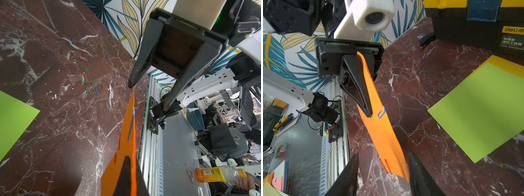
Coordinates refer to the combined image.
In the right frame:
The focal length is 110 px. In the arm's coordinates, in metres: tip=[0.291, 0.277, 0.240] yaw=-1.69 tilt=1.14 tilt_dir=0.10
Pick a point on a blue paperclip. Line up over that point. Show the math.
Blue paperclip: pixel (381, 113)
Spot straight below the gripper: (396, 164)
Error right in the picture ≈ -0.004 m
Error up in the picture ≈ 0.044 m
Picture right, in the arm's axes = (cos(yaw), sin(yaw)) = (cos(-1.69), sin(-1.69)) = (-0.119, -0.993)
Picture up, in the arm's axes = (-sin(yaw), cos(yaw)) = (0.993, -0.119)
Move = error right * picture right + error up * picture up = -0.004 * (-0.119, -0.993) + 0.044 * (0.993, -0.119) = (0.044, -0.001) m
New position = tip + move = (0.291, 0.277) + (0.044, -0.001) = (0.335, 0.276) m
Length of the move = sqrt(0.044^2 + (-0.001)^2) = 0.044 m
Already lined up (within 0.02 m)? 0.044 >= 0.02, so no
